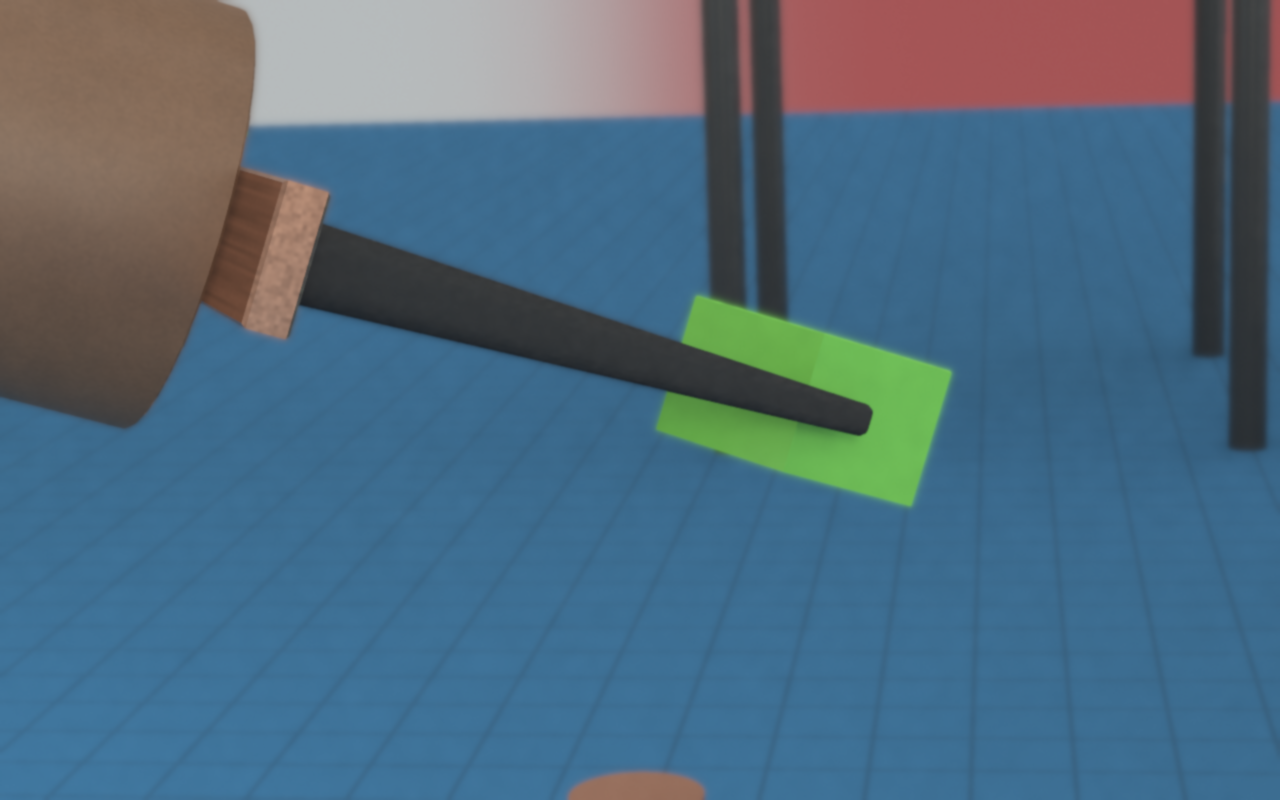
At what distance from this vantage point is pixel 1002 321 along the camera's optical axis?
2.543 meters

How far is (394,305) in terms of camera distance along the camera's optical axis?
327 millimetres

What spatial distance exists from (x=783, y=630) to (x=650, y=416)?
0.636 m

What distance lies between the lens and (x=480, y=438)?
2.095 m

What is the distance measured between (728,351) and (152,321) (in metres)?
0.087

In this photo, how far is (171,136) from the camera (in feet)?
1.086

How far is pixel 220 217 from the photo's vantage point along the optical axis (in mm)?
333

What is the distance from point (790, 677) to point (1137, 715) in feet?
0.630

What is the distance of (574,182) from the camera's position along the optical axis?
383.2cm

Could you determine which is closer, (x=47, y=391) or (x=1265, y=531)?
(x=47, y=391)

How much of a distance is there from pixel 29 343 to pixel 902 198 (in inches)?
126.55

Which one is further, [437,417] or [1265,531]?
[437,417]

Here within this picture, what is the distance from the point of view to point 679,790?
58.6 cm

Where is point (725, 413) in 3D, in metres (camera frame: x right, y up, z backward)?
(0.012, -0.002, -0.380)

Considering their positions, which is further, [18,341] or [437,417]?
[437,417]

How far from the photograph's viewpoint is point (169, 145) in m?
0.331

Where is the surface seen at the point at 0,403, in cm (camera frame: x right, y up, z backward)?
(-55.3, -0.3, -231.2)

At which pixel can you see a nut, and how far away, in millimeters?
(825, 367), 374 millimeters
